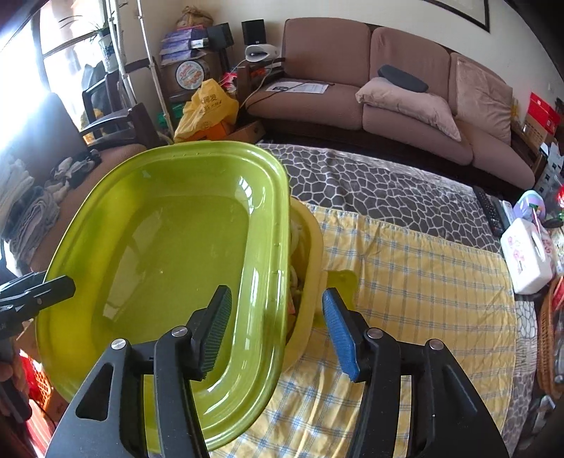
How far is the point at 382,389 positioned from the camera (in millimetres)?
45

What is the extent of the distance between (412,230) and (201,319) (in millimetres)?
434

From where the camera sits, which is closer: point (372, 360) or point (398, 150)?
point (372, 360)

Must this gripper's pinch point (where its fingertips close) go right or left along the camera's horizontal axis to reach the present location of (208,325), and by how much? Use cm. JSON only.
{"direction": "left", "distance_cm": 2.9}

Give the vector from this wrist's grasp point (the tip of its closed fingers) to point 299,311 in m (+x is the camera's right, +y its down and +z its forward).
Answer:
(0.017, 0.023, 0.030)

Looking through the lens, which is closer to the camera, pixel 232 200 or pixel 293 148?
pixel 232 200

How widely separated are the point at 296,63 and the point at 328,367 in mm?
1653

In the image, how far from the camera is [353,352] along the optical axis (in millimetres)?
67

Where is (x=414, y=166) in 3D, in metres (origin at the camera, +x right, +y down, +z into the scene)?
(0.691, -0.340, 0.893)

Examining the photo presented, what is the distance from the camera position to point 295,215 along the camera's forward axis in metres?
0.225

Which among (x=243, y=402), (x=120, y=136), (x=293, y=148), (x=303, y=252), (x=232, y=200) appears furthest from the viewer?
(x=120, y=136)

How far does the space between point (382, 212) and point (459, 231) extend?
0.210m

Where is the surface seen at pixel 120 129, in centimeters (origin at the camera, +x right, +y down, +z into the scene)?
(-78.0, -52.1, 78.2)

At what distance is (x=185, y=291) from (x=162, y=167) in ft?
0.494

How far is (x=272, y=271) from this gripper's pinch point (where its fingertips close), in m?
0.014

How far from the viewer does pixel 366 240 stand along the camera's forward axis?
1.213 feet

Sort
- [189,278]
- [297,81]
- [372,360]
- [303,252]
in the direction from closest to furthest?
[372,360]
[189,278]
[303,252]
[297,81]

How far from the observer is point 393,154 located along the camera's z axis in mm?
907

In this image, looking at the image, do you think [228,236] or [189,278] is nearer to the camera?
[189,278]

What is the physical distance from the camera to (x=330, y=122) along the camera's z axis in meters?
0.923

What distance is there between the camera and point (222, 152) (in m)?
0.223

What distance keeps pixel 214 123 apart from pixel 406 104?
2.983ft

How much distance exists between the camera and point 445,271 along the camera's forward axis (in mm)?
318

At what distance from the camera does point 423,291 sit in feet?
0.994

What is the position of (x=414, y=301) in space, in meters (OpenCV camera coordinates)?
(0.229, 0.111, 0.295)

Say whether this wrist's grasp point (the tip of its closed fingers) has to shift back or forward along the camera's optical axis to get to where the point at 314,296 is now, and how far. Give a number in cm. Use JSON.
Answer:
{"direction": "forward", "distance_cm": 3.9}

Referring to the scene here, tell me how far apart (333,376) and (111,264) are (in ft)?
1.010
